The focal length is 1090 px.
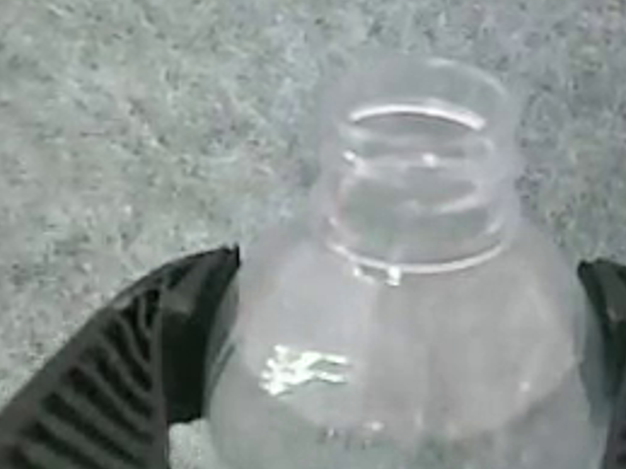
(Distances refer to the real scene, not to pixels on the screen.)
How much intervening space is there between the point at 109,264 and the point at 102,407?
0.387ft

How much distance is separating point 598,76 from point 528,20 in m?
0.020

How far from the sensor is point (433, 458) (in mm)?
136

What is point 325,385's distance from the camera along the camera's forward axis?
0.450 feet

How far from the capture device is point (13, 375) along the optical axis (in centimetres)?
22.2

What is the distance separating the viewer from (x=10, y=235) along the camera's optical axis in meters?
0.228

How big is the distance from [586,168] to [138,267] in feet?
0.307

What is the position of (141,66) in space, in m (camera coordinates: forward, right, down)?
(0.236, -0.037, -0.036)

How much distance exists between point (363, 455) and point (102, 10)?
0.138 m

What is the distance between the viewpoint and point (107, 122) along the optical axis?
233 millimetres

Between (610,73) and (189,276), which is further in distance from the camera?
(610,73)

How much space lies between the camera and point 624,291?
0.125 meters

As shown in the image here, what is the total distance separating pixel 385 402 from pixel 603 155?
108 mm

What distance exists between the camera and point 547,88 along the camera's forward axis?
0.229m

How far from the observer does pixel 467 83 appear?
229mm

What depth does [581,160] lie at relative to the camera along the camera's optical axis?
0.224m

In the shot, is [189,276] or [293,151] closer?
[189,276]

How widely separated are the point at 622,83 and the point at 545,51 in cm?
1.8

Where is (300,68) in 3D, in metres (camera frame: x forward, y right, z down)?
(0.234, -0.003, -0.036)

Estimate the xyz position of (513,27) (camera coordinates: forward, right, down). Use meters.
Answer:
(0.233, 0.044, -0.045)
